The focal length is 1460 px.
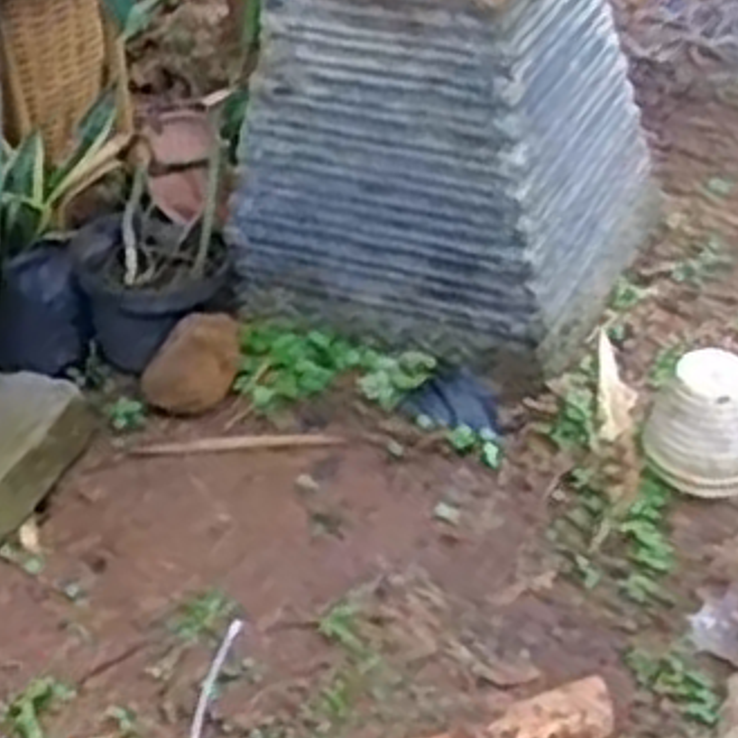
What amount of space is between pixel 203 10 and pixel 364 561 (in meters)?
1.10

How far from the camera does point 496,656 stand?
1.29m

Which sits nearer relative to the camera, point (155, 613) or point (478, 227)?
point (155, 613)

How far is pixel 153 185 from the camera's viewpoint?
1773mm

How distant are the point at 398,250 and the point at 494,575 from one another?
384mm

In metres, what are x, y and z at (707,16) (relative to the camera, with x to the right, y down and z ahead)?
(0.588, -0.611, 2.513)

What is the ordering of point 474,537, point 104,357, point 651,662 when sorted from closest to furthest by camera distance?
1. point 651,662
2. point 474,537
3. point 104,357

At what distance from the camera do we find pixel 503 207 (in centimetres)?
148.9

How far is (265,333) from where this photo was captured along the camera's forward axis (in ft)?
5.49

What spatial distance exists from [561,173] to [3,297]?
1.986 ft

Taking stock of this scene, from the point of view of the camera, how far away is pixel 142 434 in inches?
61.37

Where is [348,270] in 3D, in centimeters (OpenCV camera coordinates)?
(-2.3, -11.0, 162.0)

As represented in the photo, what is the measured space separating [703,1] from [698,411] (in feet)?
4.44

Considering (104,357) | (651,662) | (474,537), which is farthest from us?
(104,357)

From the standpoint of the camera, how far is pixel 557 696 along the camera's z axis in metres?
1.16

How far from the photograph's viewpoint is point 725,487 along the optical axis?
1434 mm

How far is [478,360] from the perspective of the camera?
1.59 metres

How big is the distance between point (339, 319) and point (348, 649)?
1.529ft

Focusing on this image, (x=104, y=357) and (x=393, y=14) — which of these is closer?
(x=393, y=14)

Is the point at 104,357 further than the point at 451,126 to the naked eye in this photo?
Yes

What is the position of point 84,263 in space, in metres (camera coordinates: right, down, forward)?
(-0.320, -0.118, 1.626)

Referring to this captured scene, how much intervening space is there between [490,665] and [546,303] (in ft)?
1.44

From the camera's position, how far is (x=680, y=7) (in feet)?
8.29
